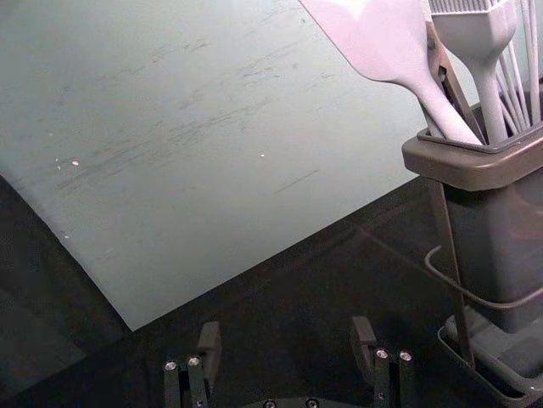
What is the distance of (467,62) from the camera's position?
15.0cm

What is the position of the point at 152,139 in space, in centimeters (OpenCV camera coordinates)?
(-22.5, -11.0, 62.1)

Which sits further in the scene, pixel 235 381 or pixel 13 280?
pixel 13 280

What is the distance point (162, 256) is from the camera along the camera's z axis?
27.50 inches

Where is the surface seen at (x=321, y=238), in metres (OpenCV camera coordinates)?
(0.061, 0.050, 0.424)

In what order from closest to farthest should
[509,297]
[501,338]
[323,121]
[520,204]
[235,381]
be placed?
[520,204], [509,297], [501,338], [235,381], [323,121]

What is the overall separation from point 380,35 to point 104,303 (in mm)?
699

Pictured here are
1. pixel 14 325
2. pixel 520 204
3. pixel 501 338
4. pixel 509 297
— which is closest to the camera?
pixel 520 204

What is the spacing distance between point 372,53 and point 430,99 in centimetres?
3.9

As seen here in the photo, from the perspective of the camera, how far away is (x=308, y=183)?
758 mm

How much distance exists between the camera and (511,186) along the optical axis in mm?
147

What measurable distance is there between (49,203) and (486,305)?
669mm

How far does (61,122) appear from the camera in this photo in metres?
0.57

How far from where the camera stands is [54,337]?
0.58 m

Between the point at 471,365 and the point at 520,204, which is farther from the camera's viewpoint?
the point at 471,365

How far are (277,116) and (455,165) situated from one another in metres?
0.56

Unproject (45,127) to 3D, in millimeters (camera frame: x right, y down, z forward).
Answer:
(-386, -120, 561)

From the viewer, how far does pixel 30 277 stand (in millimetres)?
559

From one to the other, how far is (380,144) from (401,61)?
2.188 feet

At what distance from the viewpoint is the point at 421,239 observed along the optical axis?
0.36 meters

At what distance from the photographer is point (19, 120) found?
54.7 centimetres

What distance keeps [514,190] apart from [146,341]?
387mm

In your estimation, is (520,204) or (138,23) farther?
(138,23)
